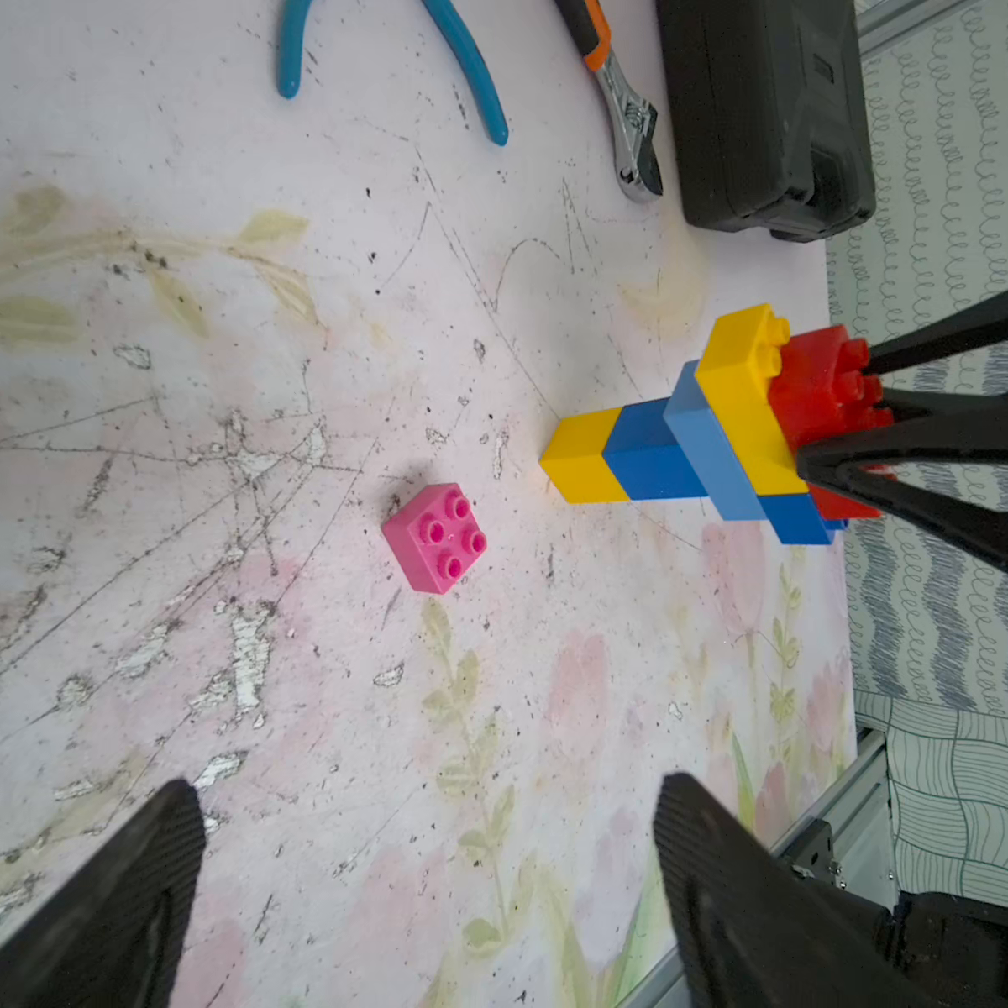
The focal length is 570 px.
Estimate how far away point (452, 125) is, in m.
0.27
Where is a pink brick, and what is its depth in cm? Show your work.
Pixel: (433, 533)
Edges: (397, 560), (475, 519)
Span in pixels = sqrt((475 - 397)**2 + (560 - 519)**2) = 88 px
True span ~ 3.6 cm
Distance from the camera = focal length * true span / span in pixels = 570 * 3.6 / 88 = 23.3 cm
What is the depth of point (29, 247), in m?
0.16
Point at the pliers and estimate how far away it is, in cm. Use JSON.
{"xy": [292, 36], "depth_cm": 21.0}
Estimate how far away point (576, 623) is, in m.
0.31
